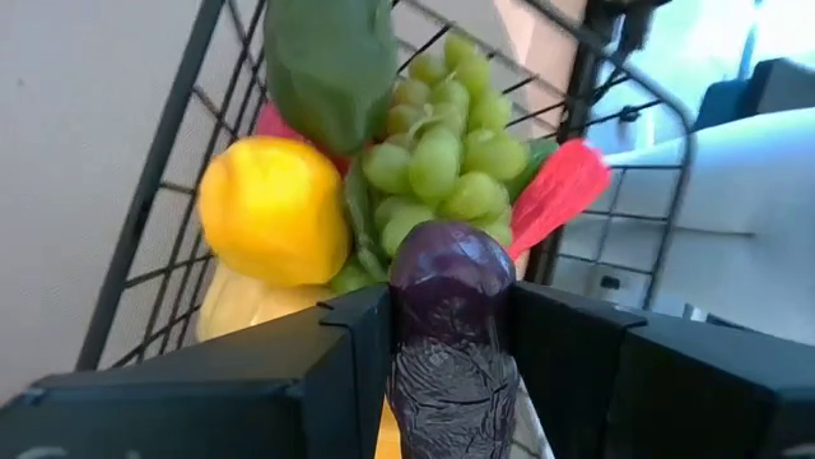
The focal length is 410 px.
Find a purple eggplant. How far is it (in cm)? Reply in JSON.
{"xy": [453, 375], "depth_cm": 9.7}
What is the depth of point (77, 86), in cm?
19.7
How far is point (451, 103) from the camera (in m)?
0.17
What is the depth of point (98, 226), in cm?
20.6
